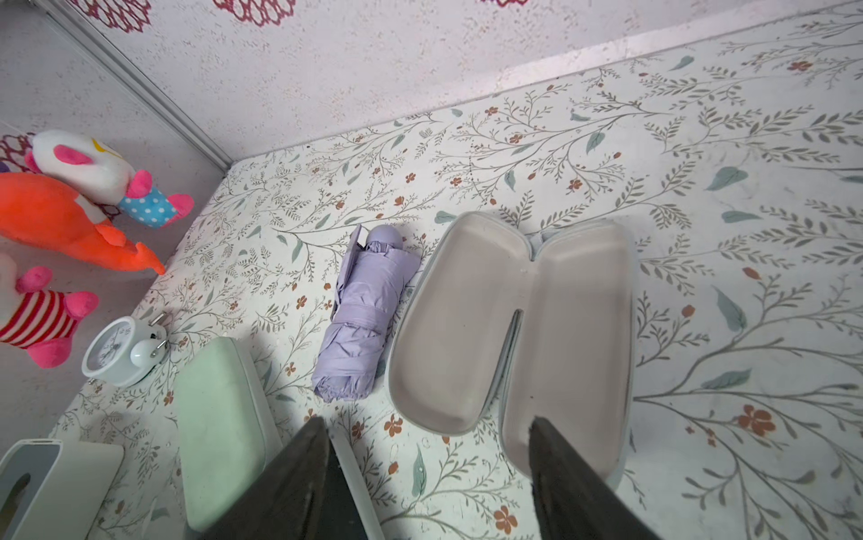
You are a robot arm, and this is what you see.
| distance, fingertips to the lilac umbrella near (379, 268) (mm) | 219 |
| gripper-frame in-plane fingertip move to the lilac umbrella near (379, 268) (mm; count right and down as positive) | [-51, 51] |
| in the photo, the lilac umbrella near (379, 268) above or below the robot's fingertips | above |
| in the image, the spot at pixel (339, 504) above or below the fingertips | below |
